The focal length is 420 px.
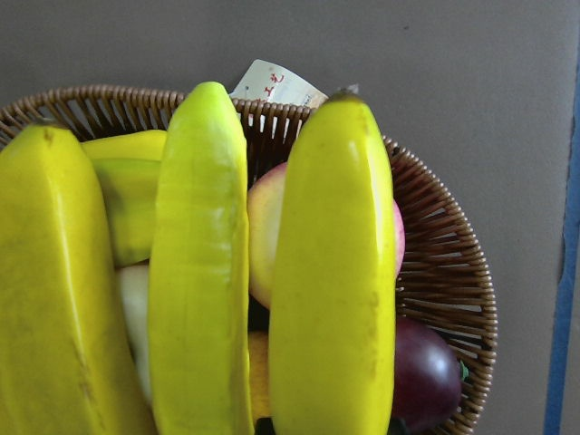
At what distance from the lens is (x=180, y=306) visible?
0.148 metres

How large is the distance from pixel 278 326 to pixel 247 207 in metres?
0.065

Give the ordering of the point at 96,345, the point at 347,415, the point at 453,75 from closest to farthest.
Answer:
1. the point at 347,415
2. the point at 96,345
3. the point at 453,75

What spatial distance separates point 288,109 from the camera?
209 mm

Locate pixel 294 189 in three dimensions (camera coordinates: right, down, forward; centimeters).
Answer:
(0.1, -0.8, 12.7)

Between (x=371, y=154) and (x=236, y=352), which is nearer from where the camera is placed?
(x=371, y=154)

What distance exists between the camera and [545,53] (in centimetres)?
25.2

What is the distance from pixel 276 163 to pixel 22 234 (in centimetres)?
12.7

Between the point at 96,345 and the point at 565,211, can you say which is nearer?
the point at 96,345

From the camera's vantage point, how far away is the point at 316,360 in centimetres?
11.6

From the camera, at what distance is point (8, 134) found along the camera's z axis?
217 millimetres

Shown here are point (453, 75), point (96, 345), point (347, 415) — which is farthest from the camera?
point (453, 75)

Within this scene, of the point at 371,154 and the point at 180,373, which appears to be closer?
the point at 371,154

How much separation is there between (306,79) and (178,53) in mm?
79

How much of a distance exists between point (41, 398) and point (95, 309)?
3.4 cm

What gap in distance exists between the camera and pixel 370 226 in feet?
0.387

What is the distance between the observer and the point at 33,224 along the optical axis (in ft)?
0.482

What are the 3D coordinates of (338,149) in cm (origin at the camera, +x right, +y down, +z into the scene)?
(1.4, -1.9, 12.2)

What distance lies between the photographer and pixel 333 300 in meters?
0.115

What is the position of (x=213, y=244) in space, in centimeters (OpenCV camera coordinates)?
(-2.8, 1.0, 14.9)

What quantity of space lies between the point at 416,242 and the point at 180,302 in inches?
5.38

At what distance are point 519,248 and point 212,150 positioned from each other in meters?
0.201

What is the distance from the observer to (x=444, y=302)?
0.227m
